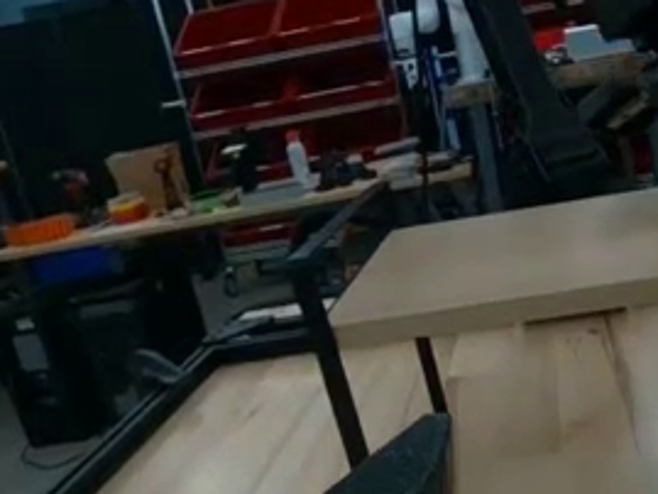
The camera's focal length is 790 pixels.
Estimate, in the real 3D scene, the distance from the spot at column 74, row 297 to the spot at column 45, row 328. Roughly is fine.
Approx. 16 centimeters

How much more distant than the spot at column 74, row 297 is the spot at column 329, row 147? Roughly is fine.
Approx. 86 centimeters

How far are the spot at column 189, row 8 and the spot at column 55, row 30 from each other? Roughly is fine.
Approx. 63 centimeters

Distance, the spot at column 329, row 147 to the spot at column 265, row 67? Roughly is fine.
Approx. 51 centimeters

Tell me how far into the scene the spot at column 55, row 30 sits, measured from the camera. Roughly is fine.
Approx. 421 centimeters

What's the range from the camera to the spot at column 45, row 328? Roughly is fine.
Approx. 321 centimeters

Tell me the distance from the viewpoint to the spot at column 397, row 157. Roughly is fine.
Approx. 347 centimeters

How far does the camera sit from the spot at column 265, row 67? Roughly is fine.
Approx. 422 centimeters

